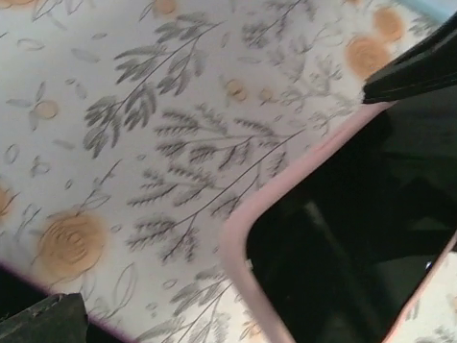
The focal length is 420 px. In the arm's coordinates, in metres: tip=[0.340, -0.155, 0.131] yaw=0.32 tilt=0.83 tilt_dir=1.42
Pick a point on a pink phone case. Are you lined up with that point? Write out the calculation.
Pink phone case: at (238, 225)
Spot straight below the gripper: (172, 301)
Offset right in the picture ≈ 0.006 m
Offset up in the picture ≈ 0.028 m
Picture right, in the arm's axes = (cos(yaw), sin(yaw)) = (cos(0.32), sin(0.32)) = (0.949, 0.315)
Picture up, in the arm's axes = (-sin(yaw), cos(yaw)) = (-0.315, 0.949)
Move = offset right · picture right + offset up · picture up = 0.006 · (0.949, 0.315) + 0.028 · (-0.315, 0.949) = (-0.003, 0.028) m
New position = tip + move = (0.340, -0.155) + (-0.003, 0.028) = (0.337, -0.127) m
Length of the move = √((-0.003)² + 0.028²) = 0.028 m
Lined up (within 0.02 m)? 0.028 ≥ 0.02, so no
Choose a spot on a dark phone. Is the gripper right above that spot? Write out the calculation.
Dark phone: at (346, 244)
Spot straight below the gripper: (172, 301)
Offset right in the picture ≈ 0.056 m
Offset up in the picture ≈ 0.023 m
Picture right, in the arm's axes = (cos(yaw), sin(yaw)) = (cos(0.32), sin(0.32)) = (0.949, 0.315)
Picture up, in the arm's axes = (-sin(yaw), cos(yaw)) = (-0.315, 0.949)
Move = offset right · picture right + offset up · picture up = 0.056 · (0.949, 0.315) + 0.023 · (-0.315, 0.949) = (0.046, 0.039) m
New position = tip + move = (0.340, -0.155) + (0.046, 0.039) = (0.386, -0.116) m
Length of the move = √(0.046² + 0.039²) = 0.060 m
Lined up (within 0.02 m)? 0.060 ≥ 0.02, so no
